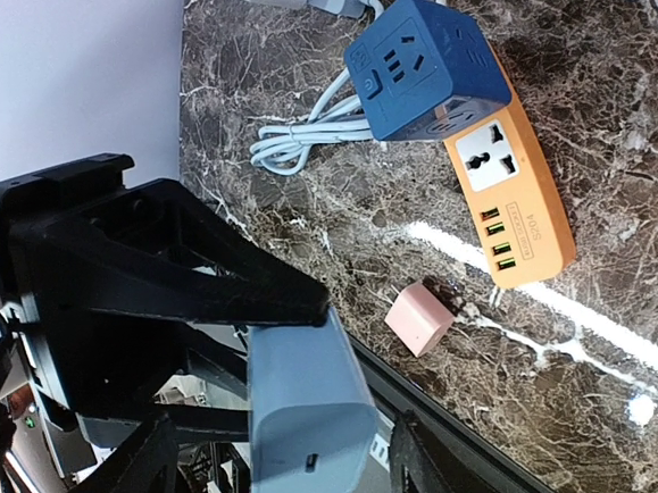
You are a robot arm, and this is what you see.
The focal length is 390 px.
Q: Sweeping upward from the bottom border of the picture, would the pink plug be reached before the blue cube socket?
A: Yes
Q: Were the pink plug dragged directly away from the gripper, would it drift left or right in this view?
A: Right
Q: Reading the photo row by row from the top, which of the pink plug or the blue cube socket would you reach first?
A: The blue cube socket
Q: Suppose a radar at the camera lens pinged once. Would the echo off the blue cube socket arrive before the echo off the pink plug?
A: Yes
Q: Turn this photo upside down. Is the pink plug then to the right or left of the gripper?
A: Left
